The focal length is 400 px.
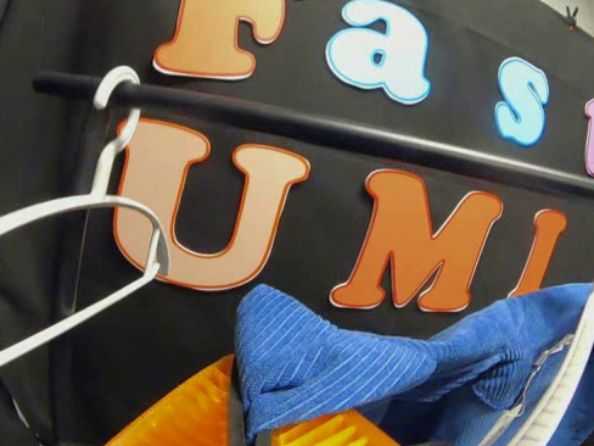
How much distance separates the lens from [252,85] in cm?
60.8

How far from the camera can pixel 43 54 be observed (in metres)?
0.504

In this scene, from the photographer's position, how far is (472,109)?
2.436 ft

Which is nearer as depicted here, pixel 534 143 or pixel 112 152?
pixel 112 152

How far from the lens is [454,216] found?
2.482 feet

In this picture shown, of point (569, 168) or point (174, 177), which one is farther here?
point (569, 168)

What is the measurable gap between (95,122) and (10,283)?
2.002ft

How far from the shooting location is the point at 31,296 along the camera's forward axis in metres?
0.618

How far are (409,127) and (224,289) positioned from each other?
48.4 centimetres

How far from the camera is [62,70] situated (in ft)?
1.730

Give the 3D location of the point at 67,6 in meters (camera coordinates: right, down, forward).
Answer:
(-0.404, -0.425, 0.499)

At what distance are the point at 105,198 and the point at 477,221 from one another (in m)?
0.754

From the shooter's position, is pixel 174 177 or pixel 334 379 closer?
pixel 334 379

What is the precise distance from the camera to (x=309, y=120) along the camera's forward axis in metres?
0.201

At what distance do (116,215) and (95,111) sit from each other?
0.465 meters

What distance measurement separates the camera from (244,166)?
618 mm

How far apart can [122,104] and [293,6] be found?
558 mm

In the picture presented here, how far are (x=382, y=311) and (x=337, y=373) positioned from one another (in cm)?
68.0

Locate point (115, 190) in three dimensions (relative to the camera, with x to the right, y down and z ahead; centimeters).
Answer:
(-29.1, -5.3, 57.5)

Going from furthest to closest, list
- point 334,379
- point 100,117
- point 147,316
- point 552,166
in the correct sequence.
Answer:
point 552,166, point 147,316, point 100,117, point 334,379

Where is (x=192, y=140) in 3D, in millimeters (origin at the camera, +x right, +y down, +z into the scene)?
(-164, -146, 585)

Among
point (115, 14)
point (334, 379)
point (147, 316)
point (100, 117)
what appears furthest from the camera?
point (147, 316)

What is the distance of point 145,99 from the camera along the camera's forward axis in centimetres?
20.0
